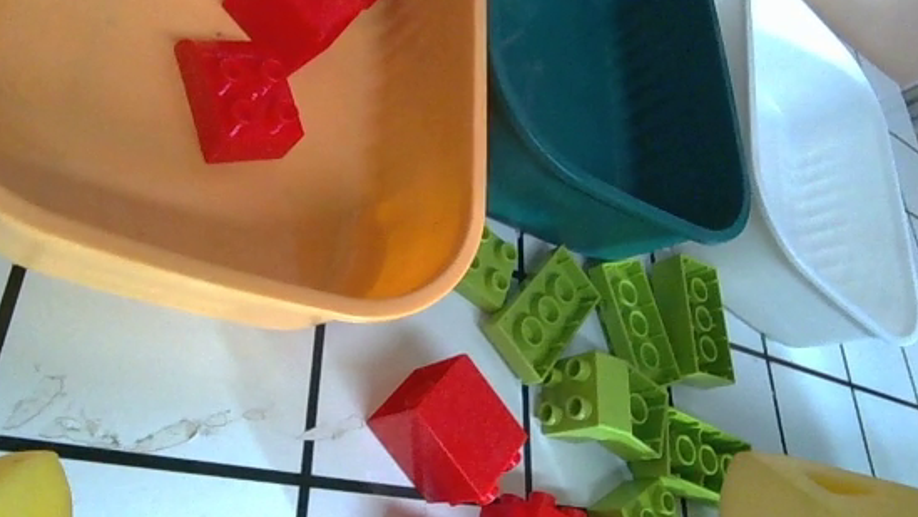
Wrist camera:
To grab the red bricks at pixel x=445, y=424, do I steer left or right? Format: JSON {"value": "right"}
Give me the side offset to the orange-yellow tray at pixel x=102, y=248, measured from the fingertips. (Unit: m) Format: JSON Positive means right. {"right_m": -0.063}
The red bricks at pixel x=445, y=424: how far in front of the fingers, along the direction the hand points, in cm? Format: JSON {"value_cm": 10.0}
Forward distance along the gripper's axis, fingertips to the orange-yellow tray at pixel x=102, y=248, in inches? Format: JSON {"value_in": 2.3}
